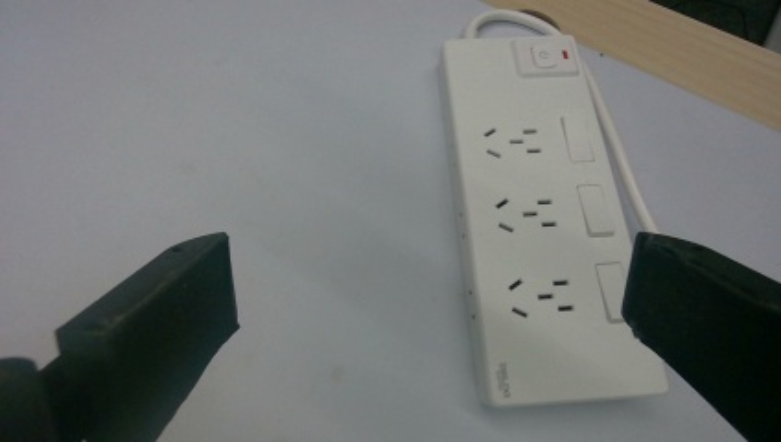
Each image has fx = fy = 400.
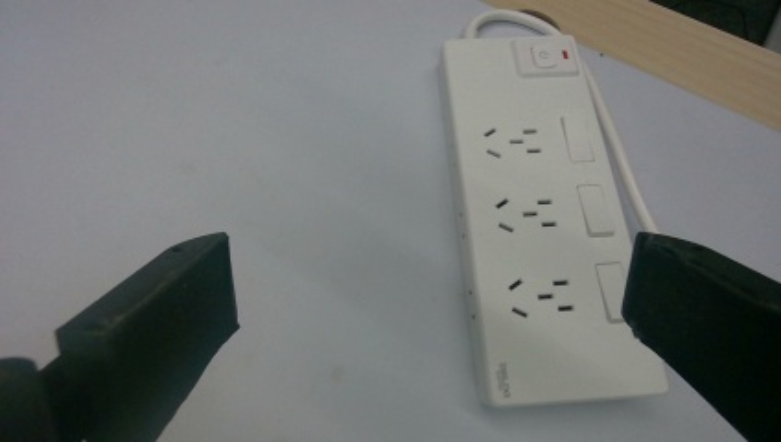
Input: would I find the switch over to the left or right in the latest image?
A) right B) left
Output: A) right
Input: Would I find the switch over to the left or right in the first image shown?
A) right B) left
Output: A) right
